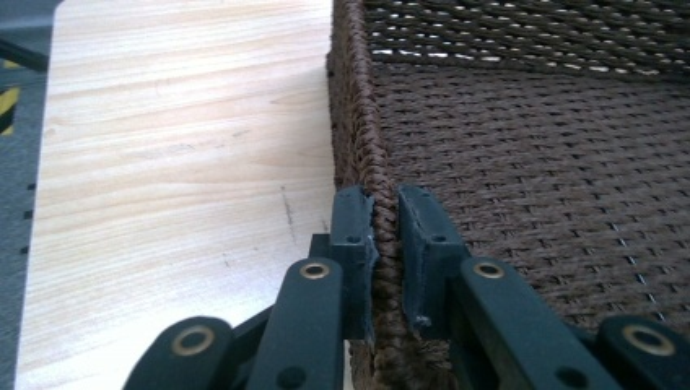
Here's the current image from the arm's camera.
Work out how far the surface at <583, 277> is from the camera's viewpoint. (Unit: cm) about 20.9cm
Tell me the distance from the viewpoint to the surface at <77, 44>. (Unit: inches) about 11.7in
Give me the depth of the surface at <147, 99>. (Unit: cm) about 27.3cm
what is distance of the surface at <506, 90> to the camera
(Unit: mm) about 287mm
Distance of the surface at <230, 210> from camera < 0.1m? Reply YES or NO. NO
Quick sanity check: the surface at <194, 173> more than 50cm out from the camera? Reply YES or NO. NO
